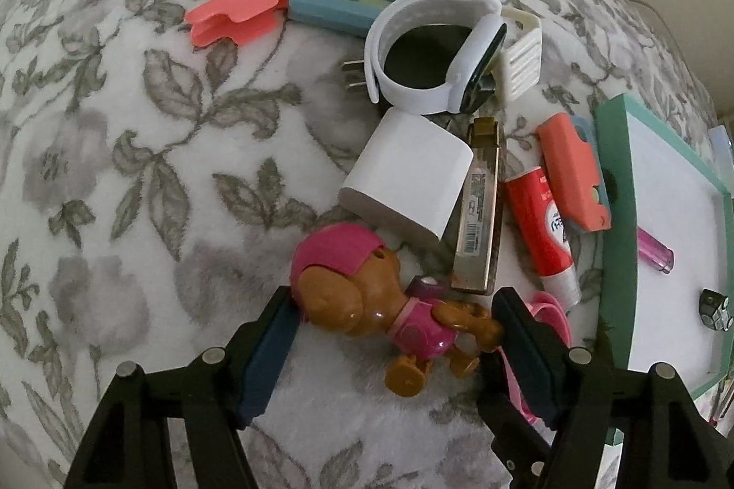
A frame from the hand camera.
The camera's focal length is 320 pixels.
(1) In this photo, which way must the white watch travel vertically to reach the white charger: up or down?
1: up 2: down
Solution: 2
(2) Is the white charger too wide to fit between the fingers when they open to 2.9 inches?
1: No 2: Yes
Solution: 1
